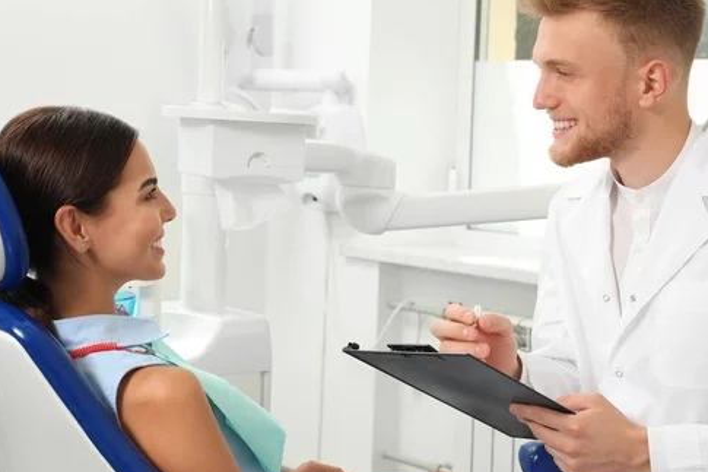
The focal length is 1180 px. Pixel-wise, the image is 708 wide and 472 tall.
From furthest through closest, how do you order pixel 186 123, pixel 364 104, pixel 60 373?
pixel 364 104, pixel 186 123, pixel 60 373

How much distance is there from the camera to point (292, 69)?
3.28m

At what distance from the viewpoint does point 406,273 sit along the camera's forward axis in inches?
125

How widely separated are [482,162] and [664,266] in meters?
1.74

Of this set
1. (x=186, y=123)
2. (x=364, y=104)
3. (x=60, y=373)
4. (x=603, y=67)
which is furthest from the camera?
(x=364, y=104)

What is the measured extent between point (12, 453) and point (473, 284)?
1.74 meters

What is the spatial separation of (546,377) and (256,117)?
900 mm

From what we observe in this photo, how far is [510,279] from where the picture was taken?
2.79 metres

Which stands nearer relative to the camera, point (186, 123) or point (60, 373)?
point (60, 373)

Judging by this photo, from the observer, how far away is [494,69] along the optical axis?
10.9ft

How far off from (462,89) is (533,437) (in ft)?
5.98

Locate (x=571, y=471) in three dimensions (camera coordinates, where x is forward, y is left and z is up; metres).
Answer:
(1.56, -0.29, -0.31)

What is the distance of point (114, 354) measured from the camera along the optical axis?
147 centimetres

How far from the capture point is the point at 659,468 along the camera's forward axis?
1533mm

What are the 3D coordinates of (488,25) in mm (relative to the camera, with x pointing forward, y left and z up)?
(3328, -379, 593)

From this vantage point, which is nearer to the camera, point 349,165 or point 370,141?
point 349,165

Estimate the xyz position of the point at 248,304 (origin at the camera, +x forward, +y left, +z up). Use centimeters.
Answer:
(343, 30, -20)

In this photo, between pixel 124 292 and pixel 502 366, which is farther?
pixel 124 292

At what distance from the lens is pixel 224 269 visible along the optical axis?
2634 mm

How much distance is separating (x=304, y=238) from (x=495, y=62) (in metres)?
0.73

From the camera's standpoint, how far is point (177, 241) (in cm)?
325

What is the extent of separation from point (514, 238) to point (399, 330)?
0.40 meters

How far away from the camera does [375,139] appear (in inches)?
125
